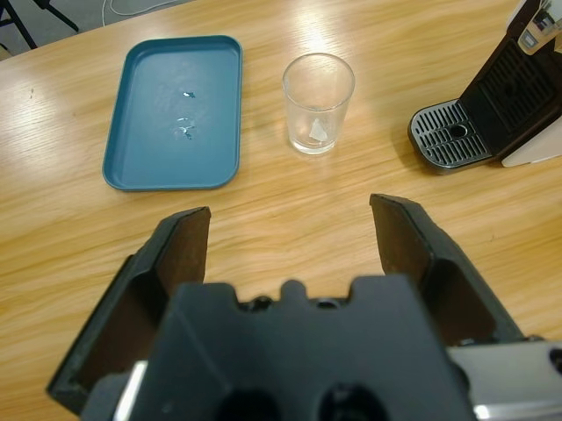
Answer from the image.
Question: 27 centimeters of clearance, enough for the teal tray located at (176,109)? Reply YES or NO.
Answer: YES

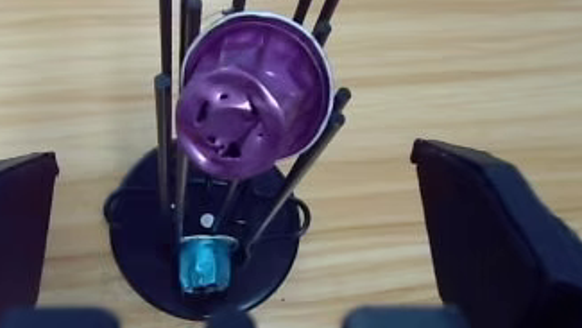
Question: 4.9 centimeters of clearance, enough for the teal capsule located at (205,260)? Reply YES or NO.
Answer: YES

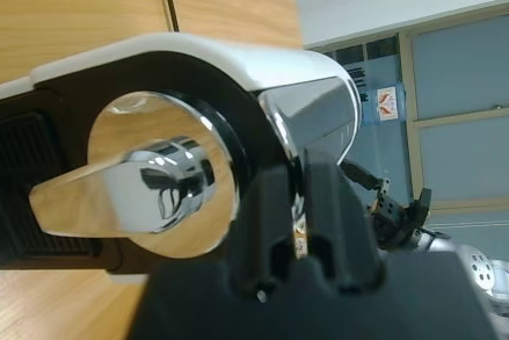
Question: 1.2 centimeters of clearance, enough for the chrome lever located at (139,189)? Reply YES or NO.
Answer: NO

